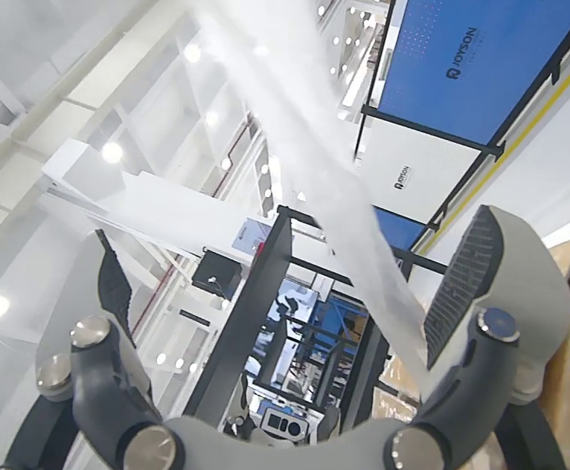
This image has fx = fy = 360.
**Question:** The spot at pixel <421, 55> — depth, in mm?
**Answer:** Somewhere near 2352 mm.

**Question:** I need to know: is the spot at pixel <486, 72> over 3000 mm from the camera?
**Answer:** no

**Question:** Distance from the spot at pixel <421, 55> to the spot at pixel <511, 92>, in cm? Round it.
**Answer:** About 68 cm.

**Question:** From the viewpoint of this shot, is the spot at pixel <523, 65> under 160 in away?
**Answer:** yes

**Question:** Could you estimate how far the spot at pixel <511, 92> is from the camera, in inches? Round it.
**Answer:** Its depth is about 91 in.

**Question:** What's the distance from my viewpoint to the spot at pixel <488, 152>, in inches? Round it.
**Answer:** Its depth is about 110 in.

